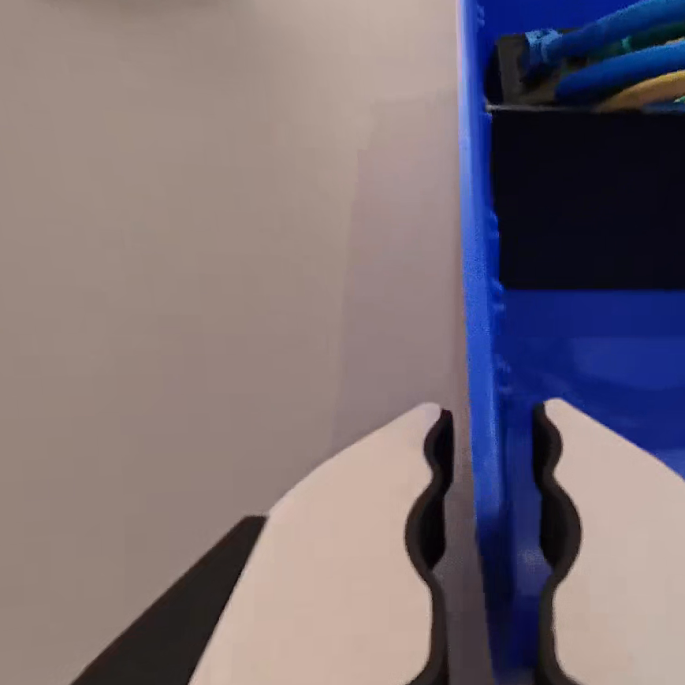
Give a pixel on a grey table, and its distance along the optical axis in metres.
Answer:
(87,273), 0.284 metres

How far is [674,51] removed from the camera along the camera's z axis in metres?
0.160

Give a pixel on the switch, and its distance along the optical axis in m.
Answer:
(518, 69), 0.207 m

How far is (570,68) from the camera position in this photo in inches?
7.53

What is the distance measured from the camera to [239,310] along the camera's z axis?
0.263 m

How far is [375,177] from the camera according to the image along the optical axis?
30.0 cm

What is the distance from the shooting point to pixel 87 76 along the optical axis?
362 mm

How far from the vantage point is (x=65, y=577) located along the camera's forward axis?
8.16 inches

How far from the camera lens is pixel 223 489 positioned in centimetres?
21.7

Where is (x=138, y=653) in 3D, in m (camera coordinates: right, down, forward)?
(-0.023, 0.037, 0.076)

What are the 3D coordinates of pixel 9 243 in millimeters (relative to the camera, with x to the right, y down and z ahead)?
(-122, -33, 298)

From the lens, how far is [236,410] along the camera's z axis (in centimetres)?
23.5
